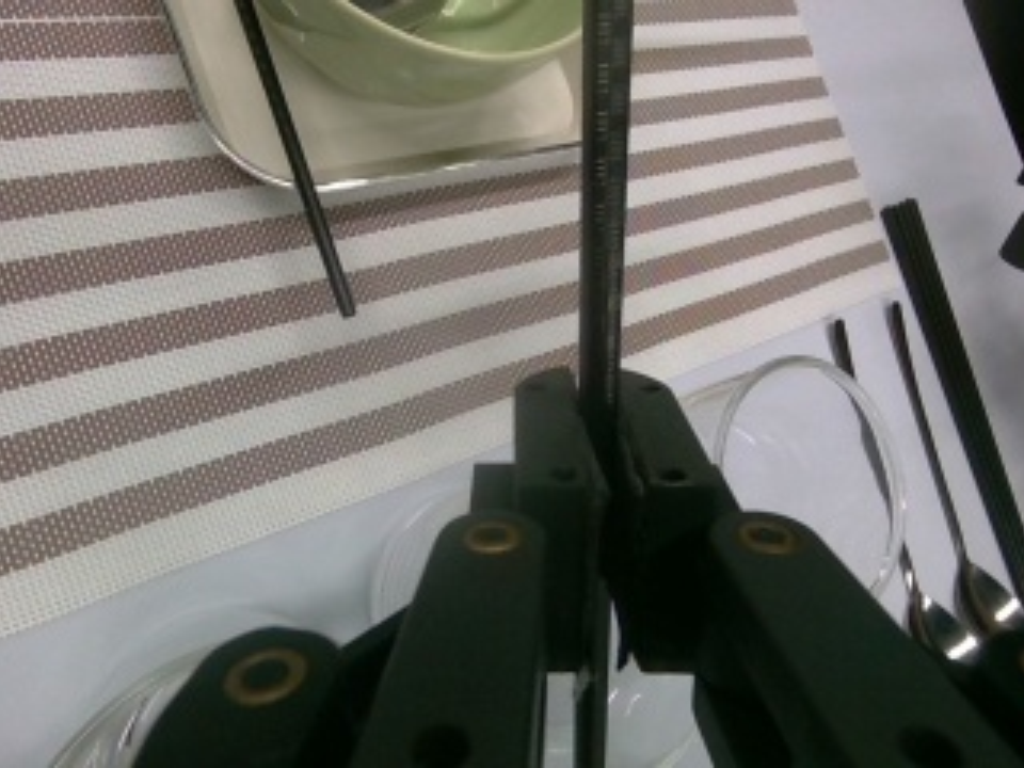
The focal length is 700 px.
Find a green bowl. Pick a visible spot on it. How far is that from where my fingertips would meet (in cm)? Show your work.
Where the fingertips would meet: at (582, 424), depth ≈ 11.2 cm
Green bowl: at (446, 62), depth ≈ 18.3 cm
Forward = object depth - fingertip depth = 18.3 - 11.2 = 7.1 cm
Right of the fingertips ≈ -2.9 cm
Down from the fingertips ≈ -9.2 cm
Distance = sqrt(forward^2 + right^2 + down^2) = sqrt(7.1^2 + (-2.9)^2 + (-9.2)^2) = 12.0 cm
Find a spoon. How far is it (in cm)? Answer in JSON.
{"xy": [987, 603], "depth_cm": 33.1}
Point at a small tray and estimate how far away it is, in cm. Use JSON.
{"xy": [376, 142], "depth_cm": 23.5}
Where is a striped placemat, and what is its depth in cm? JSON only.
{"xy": [120, 404], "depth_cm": 19.2}
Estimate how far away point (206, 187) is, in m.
0.211
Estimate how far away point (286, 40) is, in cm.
21.6
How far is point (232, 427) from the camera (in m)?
0.203
